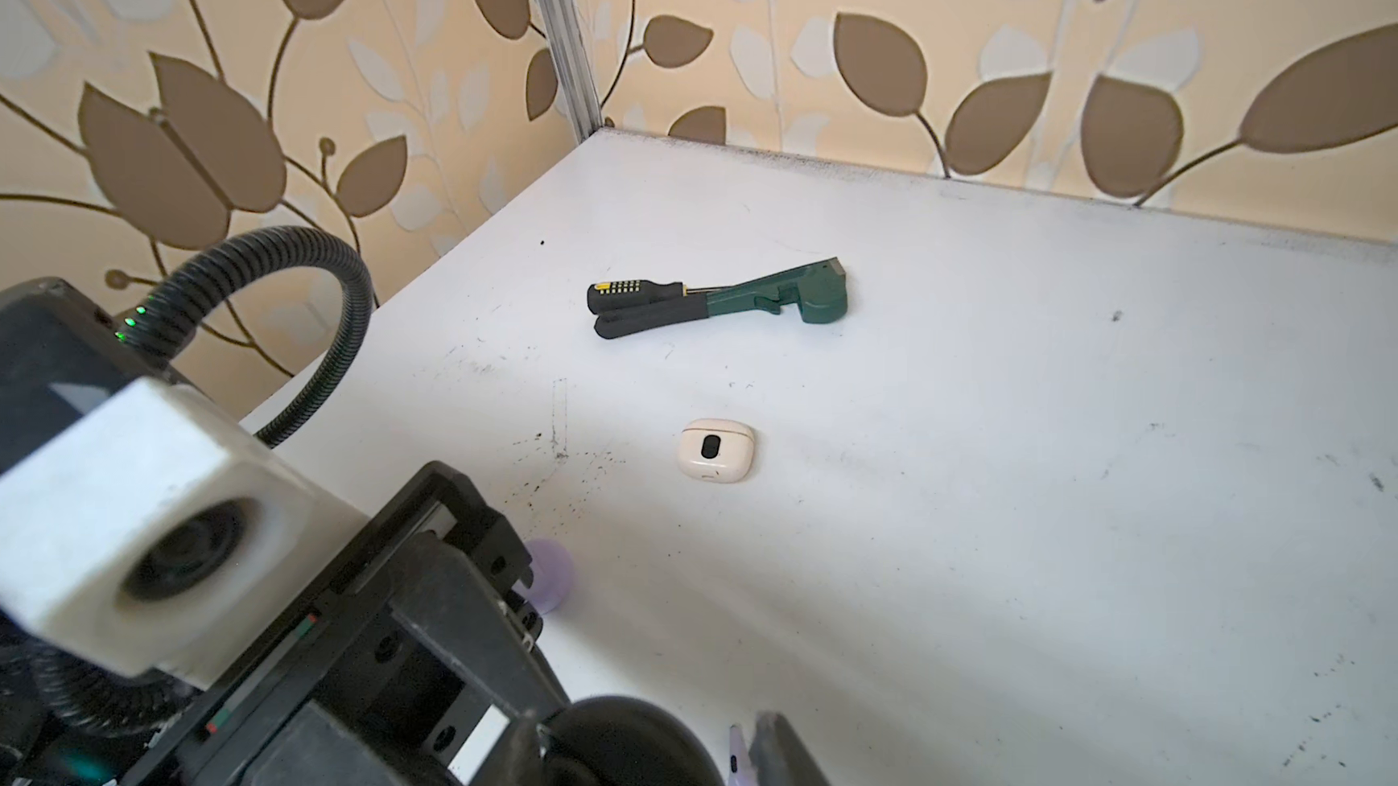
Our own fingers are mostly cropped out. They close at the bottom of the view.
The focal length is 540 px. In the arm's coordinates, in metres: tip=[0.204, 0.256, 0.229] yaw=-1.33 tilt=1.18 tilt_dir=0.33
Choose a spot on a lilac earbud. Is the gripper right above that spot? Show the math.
Lilac earbud: at (735, 735)
Spot straight below the gripper: (655, 767)
Offset right in the image: about 0.007 m
Offset up in the image: about 0.051 m
Image right, in the arm's axes = (cos(yaw), sin(yaw)) = (cos(-1.33), sin(-1.33)) = (0.238, -0.971)
Image up, in the arm's axes = (-sin(yaw), cos(yaw)) = (0.971, 0.238)
Move = offset right * image right + offset up * image up = 0.007 * (0.238, -0.971) + 0.051 * (0.971, 0.238) = (0.051, 0.005) m
New position = tip + move = (0.204, 0.256) + (0.051, 0.005) = (0.255, 0.261) m
Length of the move = sqrt(0.051^2 + 0.005^2) = 0.051 m
Lined up (within 0.02 m)? 0.051 >= 0.02, so no
